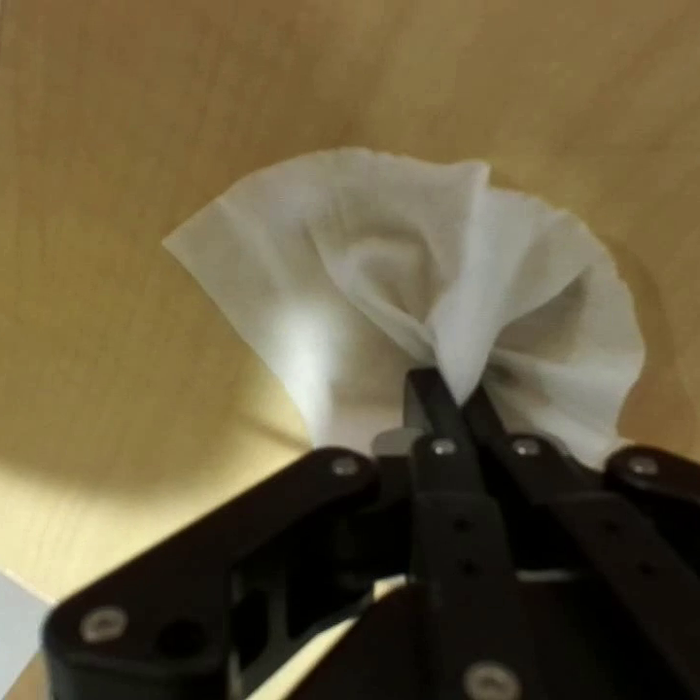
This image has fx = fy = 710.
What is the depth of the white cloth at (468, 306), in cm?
16.2
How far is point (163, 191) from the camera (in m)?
0.17
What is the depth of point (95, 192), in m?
0.18
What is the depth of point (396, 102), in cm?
13.8
